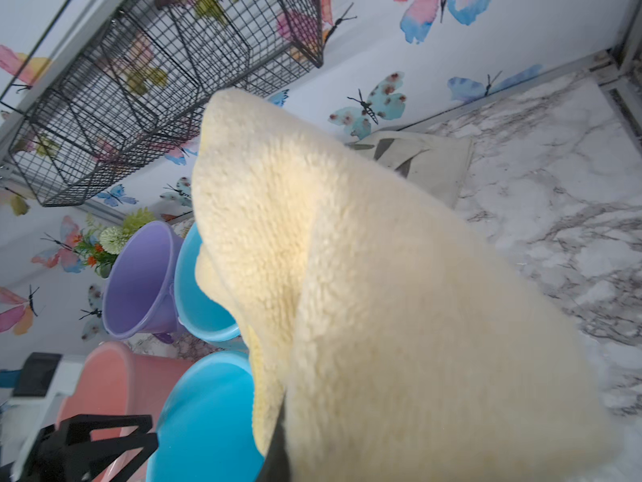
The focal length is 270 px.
Query: Could you estimate how far the surface at (317, 155) is from the camera?
Result: 0.079 m.
Query: how much further is the surface at (99, 116) than the surface at (447, 30) from the cam
Result: 0.078 m.
Query: Which is nearer to us in this shot, the surface at (358, 276) or the surface at (456, 30)?
Result: The surface at (358, 276).
